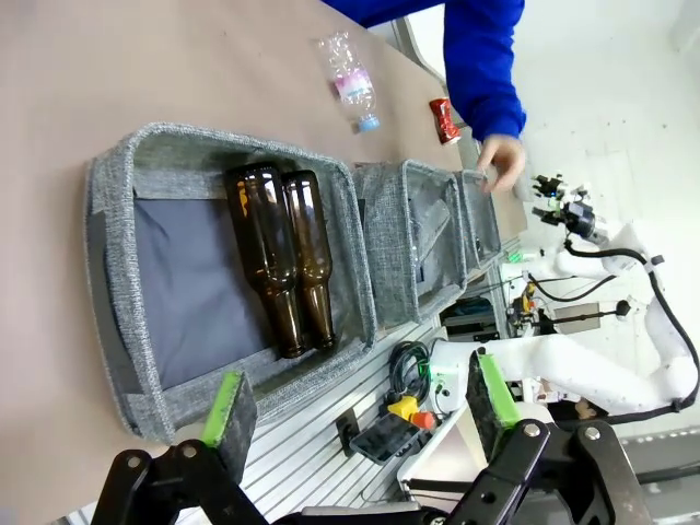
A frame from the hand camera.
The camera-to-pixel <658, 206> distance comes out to 88.2 in.
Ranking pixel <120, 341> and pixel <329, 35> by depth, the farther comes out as pixel <329, 35>.
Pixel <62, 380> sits 8.9 in from the camera.
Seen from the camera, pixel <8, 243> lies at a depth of 7.9 in.
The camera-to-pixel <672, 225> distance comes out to 86.8 in.
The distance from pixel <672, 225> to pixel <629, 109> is 35.3 in.
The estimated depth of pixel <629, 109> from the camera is 86.3 in.
